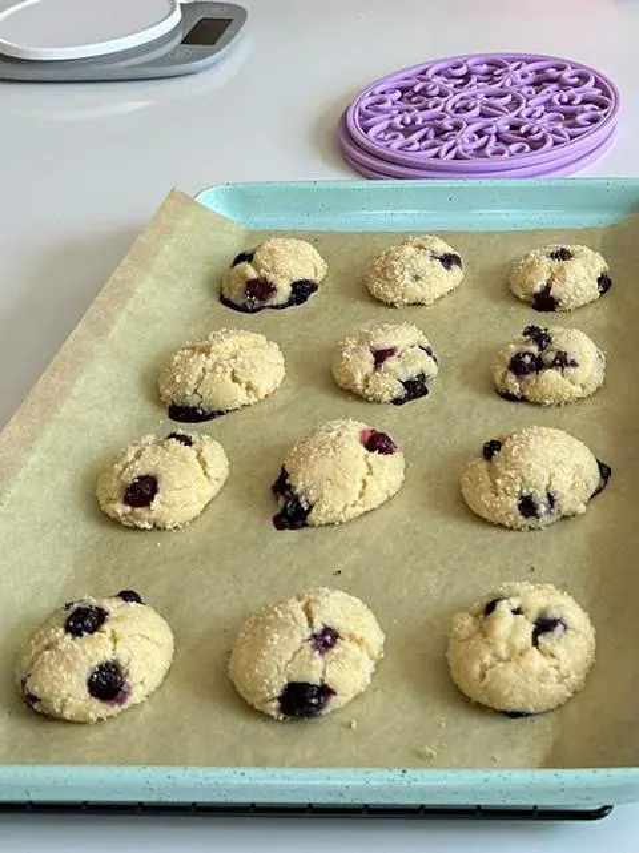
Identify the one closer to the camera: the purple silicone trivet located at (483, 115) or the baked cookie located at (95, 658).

The baked cookie.

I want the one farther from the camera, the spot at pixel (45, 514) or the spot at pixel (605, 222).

The spot at pixel (605, 222).

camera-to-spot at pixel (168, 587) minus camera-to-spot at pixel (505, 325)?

-12.6 cm.

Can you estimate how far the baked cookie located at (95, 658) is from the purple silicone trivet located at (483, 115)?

47.0 cm.

